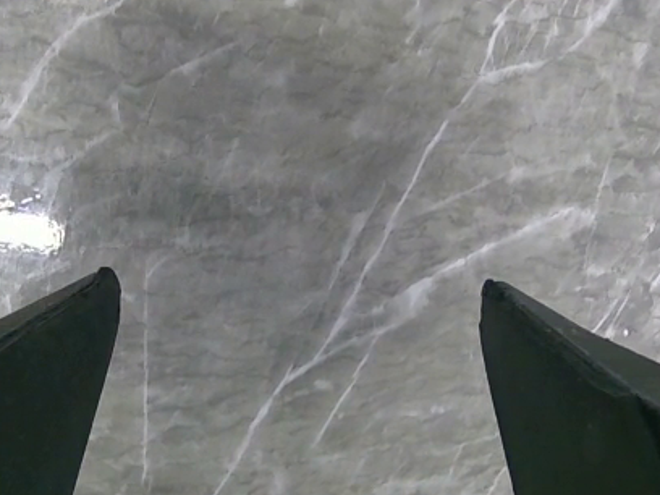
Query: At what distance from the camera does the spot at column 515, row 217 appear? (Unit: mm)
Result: 277
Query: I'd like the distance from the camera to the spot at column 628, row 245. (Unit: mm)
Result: 301
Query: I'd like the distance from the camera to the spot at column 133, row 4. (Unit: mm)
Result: 205
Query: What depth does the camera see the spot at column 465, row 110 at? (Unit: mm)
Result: 253
